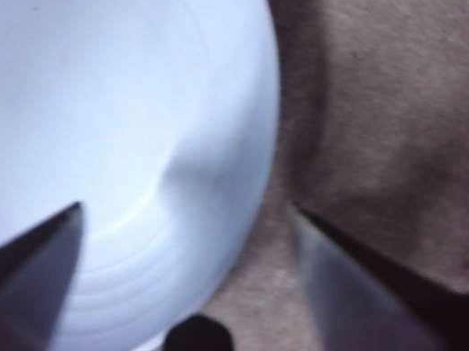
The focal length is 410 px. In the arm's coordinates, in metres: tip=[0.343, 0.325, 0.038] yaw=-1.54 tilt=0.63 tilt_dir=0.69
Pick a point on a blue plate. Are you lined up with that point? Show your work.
Blue plate: pixel (78, 99)
Spot straight below the gripper: (206, 209)
Offset right in the image ≈ -0.058 m
Offset up in the image ≈ 0.044 m
Image right, in the arm's axes = (cos(yaw), sin(yaw)) = (cos(-1.54), sin(-1.54)) = (0.031, -1.000)
Image up, in the arm's axes = (-sin(yaw), cos(yaw)) = (1.000, 0.031)
Move = offset right · image right + offset up · image up = -0.058 · (0.031, -1.000) + 0.044 · (1.000, 0.031) = (0.042, 0.059) m
Target = tip + move = (0.343, 0.325) + (0.042, 0.059) = (0.385, 0.384) m
Length of the move = √(0.042² + 0.059²) = 0.072 m
Lined up (within 0.02 m)? 0.072 ≥ 0.02, so no
